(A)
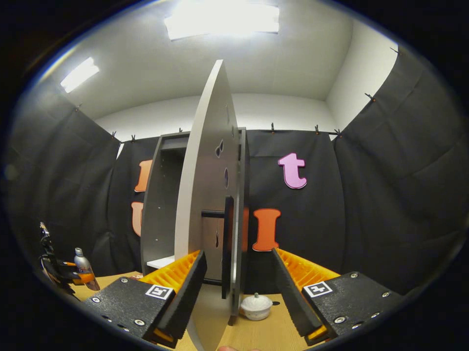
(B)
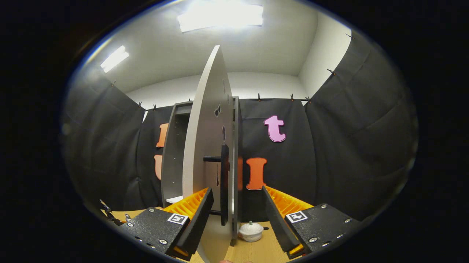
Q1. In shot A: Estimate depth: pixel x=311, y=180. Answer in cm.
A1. 93.4 centimetres

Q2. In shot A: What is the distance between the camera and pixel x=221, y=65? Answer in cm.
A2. 27.5 centimetres

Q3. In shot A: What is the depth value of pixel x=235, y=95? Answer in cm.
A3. 245.8 centimetres

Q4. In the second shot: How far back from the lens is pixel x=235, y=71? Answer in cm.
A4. 244.9 centimetres

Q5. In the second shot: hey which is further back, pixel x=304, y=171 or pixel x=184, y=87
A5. Pixel x=184, y=87

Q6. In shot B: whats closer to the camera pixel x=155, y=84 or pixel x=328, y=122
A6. Pixel x=328, y=122

